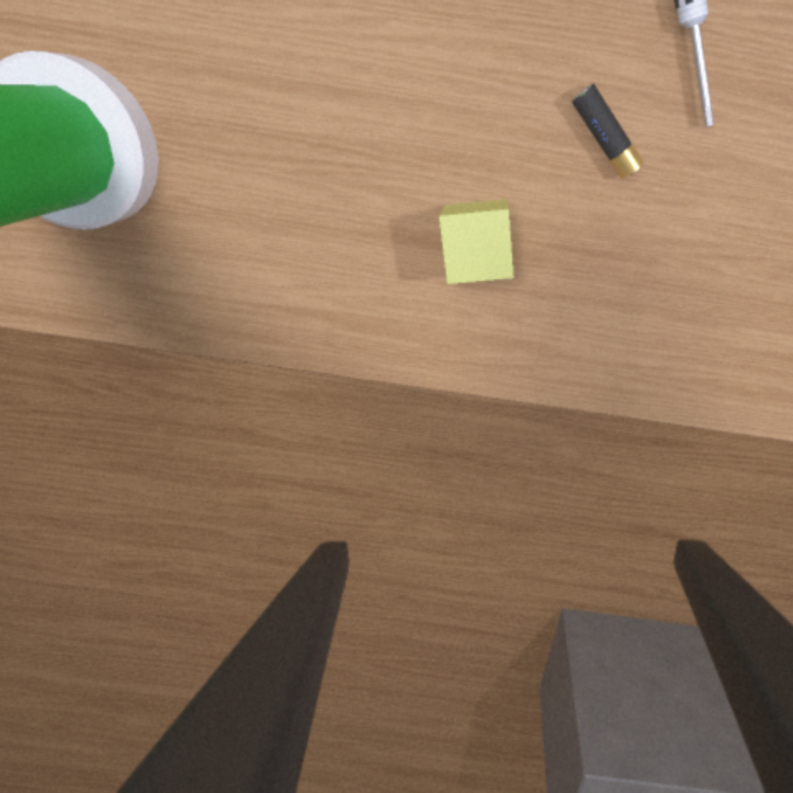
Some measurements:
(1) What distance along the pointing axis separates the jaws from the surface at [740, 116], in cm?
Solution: 26.5
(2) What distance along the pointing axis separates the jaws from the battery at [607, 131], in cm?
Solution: 25.4
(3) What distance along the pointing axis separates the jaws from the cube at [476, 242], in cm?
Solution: 23.4
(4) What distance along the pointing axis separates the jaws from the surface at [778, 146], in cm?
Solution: 26.4
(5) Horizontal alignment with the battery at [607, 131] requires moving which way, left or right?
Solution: right
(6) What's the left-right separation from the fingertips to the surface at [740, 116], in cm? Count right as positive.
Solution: 13.9
